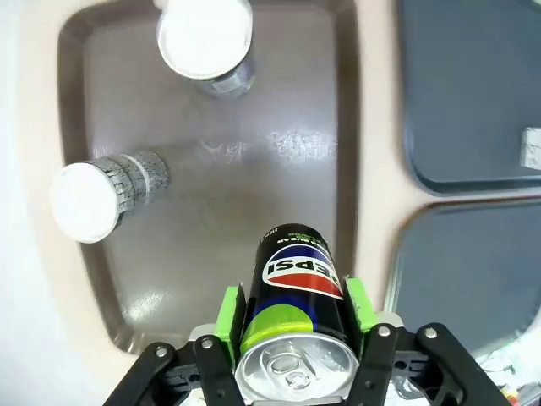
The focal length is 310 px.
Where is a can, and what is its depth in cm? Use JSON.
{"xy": [297, 359], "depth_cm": 10.0}
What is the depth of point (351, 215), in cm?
29.6
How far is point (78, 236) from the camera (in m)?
0.176
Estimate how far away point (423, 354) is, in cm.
9.1
